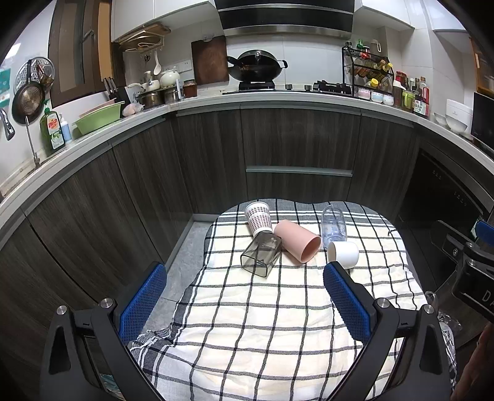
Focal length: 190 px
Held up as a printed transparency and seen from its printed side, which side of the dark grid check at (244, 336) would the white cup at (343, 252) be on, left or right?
right

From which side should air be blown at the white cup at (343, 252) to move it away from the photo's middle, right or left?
left

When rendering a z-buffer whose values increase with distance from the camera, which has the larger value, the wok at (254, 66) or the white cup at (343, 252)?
the wok

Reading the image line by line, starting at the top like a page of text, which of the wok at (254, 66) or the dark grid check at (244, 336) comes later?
the dark grid check

